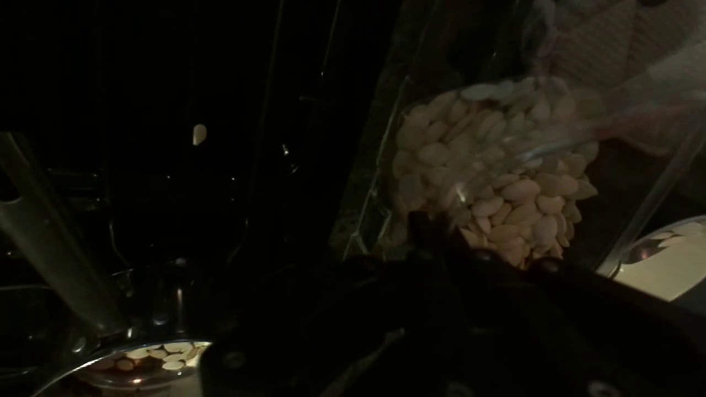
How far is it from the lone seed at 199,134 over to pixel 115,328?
approx. 15.1 cm

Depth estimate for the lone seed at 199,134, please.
approx. 32.1 cm

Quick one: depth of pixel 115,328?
approx. 25.9 cm

